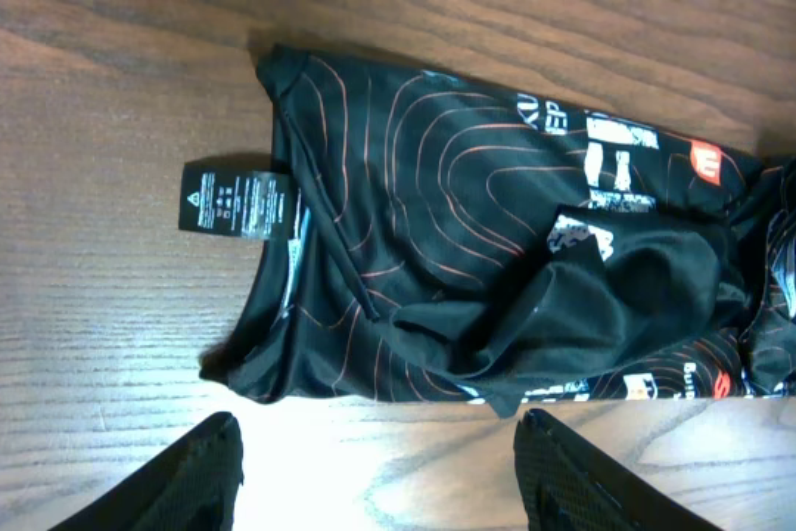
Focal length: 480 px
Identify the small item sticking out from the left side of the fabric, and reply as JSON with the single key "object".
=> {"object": "black tag with white print"}
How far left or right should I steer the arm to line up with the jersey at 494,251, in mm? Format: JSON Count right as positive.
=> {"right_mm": 60}
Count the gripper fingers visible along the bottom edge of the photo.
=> There are two gripper fingers visible.
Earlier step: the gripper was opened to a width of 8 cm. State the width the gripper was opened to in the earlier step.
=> The gripper was opened to 8 cm.
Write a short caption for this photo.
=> Dark patterned fabric on a wooden surface
